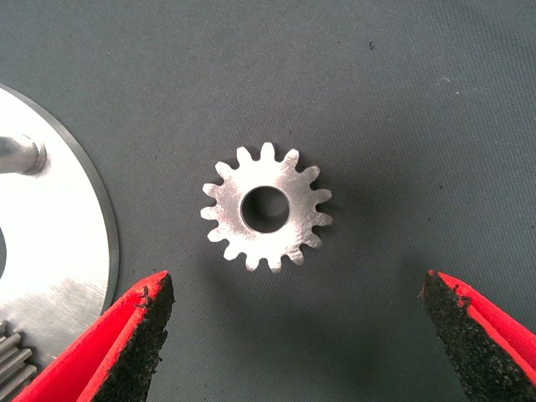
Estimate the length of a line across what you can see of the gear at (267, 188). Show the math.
Physical size ≈ 3.6 cm
Edges: (263, 257), (271, 144)
Size in pixels = √((271 - 263)² + (257 - 144)²) = 113 px
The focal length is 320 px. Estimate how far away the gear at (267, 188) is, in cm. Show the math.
Distance from the camera = focal length × physical size / size in pixels = 320 × 3.6 / 113 = 10.2 cm
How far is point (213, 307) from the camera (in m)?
0.135
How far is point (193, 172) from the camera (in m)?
0.126
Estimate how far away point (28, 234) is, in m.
0.128
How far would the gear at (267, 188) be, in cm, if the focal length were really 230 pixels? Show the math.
Distance from the camera = focal length × physical size / size in pixels = 230 × 3.6 / 113 = 7.3 cm
